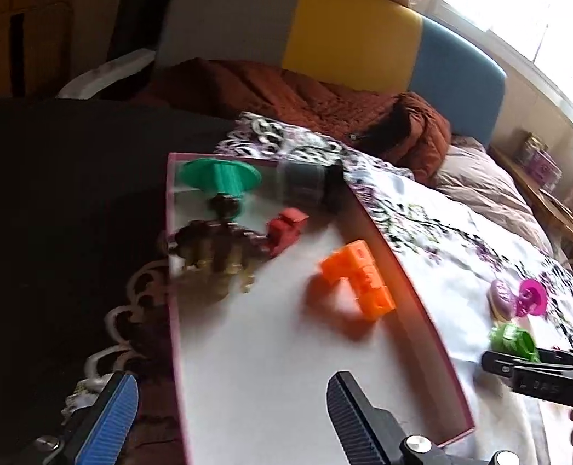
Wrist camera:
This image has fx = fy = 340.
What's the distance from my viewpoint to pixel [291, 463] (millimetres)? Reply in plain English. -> Relative to the camera, pixel [291, 463] sits at a depth of 157 millimetres.
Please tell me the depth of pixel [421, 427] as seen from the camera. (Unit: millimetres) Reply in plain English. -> Pixel [421, 427] sits 198 millimetres from the camera.
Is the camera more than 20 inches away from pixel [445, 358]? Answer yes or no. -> no
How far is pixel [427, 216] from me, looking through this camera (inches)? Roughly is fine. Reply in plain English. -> The distance between the lens and pixel [427, 216] is 18 inches.
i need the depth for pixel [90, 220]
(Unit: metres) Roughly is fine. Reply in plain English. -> Looking through the camera, pixel [90, 220] is about 0.26 metres away.
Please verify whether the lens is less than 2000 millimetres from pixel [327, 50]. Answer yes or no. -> yes
